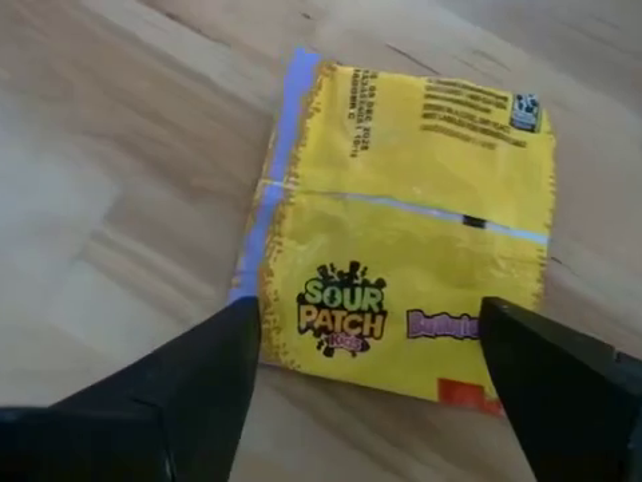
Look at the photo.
> For this image, determine the depth of the yellow candy packet near (x=400, y=255).
Measured from the camera, the yellow candy packet near (x=400, y=255) is 4.3 in away.
> Tell me if pixel (x=633, y=284) is nearer to the camera than 11 in.
Yes
> depth of pixel (x=421, y=159)
The distance from the camera to pixel (x=421, y=159) is 4.4 in.
> Depth of pixel (x=121, y=312) from the viewer?
The picture puts pixel (x=121, y=312) at a depth of 4.5 in.
> How far does pixel (x=504, y=446) lie from the point of view of this shot?
Pixel (x=504, y=446) is at a depth of 4.2 in.
> Let me know whether pixel (x=78, y=378) is farther from the camera than 8.1 in.
No
> Distance of pixel (x=252, y=55) from the lens?
The camera depth at pixel (x=252, y=55) is 5.0 in.
> Find the depth of pixel (x=194, y=245).
The camera depth at pixel (x=194, y=245) is 4.6 in.
